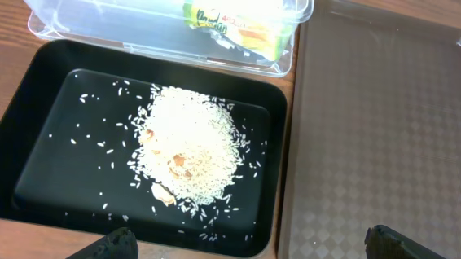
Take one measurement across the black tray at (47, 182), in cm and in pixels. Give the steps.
Physical span ~ 27.1 cm
Edges: (0, 123), (278, 169)
Apparent span = sqrt((278 - 0)**2 + (169 - 123)**2) = 282 px
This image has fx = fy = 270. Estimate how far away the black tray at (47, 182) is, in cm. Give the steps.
Depth = focal length * physical span / apparent span = 270 * 27.1 / 282 = 25.9 cm
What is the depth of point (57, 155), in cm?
28.0
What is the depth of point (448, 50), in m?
0.411
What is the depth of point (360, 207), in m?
0.312
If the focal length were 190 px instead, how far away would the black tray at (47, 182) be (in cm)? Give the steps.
Depth = focal length * physical span / apparent span = 190 * 27.1 / 282 = 18.3 cm
